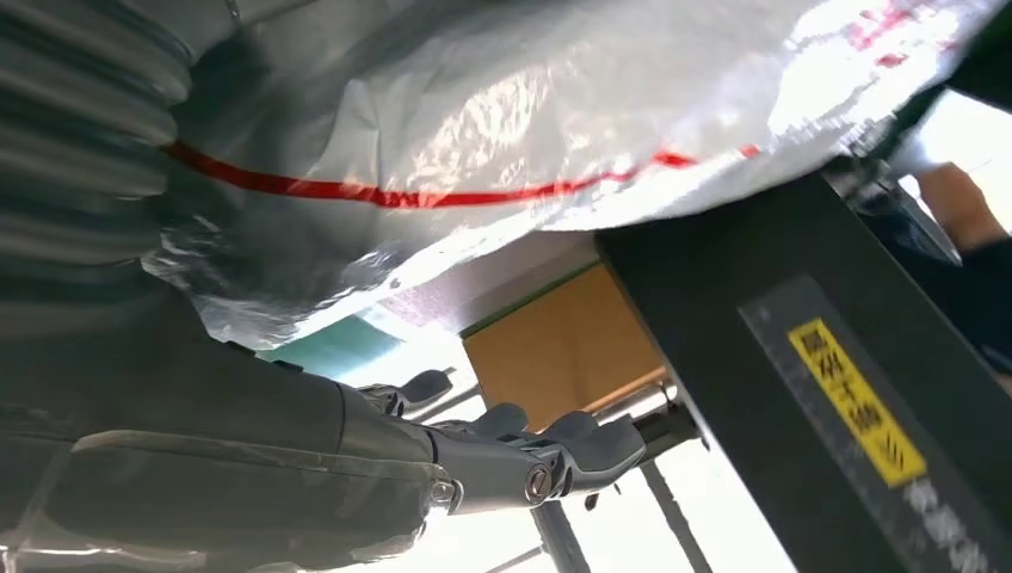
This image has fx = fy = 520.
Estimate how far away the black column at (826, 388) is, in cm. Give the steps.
Actual span ≈ 15.0 cm
Edges: (725, 456), (942, 313)
Span in the image = √((942 − 725)² + (456 − 313)²) = 260 px
Depth = focal length × actual span ÷ span in the image = 520 × 15.0 ÷ 260 = 30.0 cm
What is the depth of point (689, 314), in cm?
33.5
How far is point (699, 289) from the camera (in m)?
0.34
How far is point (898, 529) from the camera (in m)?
0.27
